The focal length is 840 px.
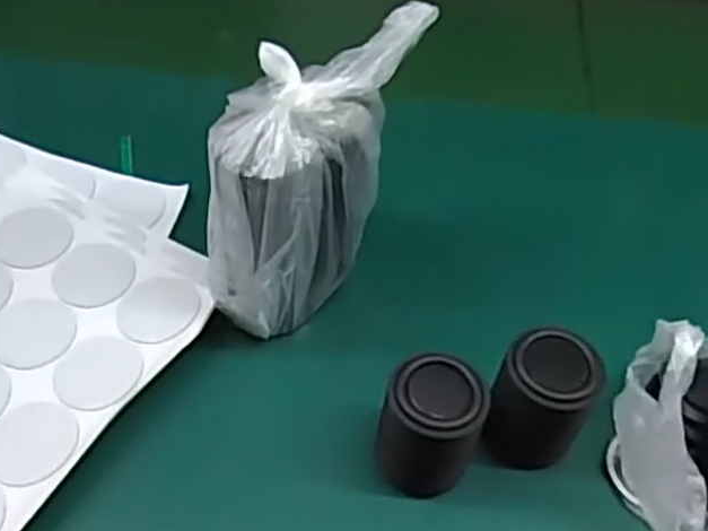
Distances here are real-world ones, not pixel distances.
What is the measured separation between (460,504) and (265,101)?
0.633ft

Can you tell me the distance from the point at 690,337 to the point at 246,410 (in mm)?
188

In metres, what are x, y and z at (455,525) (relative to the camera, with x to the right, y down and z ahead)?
(0.044, 0.113, 0.369)

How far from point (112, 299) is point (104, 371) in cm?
4.3

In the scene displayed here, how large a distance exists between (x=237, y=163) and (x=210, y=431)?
0.394ft

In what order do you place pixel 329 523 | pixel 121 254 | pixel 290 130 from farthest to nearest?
pixel 121 254 → pixel 329 523 → pixel 290 130

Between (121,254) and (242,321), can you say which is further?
(121,254)

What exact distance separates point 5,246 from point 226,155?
0.156 m

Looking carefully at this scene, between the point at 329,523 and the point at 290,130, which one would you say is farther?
the point at 329,523

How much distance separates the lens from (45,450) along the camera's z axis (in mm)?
348

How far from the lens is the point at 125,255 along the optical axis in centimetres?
42.0

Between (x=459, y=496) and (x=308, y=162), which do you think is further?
(x=459, y=496)

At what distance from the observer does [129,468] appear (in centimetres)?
34.6

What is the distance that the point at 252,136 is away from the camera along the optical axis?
0.328 meters

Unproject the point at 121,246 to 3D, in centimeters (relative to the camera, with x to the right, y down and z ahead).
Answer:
(-11.8, -0.9, 42.5)

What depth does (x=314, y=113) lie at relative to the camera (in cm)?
32.7

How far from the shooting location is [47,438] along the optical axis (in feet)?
1.154

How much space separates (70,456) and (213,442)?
0.060 meters

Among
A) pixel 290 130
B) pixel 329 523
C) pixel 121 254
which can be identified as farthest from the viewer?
pixel 121 254

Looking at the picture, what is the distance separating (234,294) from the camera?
375mm

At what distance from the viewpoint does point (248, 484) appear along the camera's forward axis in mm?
362

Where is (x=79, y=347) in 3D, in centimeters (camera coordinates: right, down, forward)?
(-12.5, 3.7, 38.1)

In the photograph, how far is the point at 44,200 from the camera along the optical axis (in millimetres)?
437
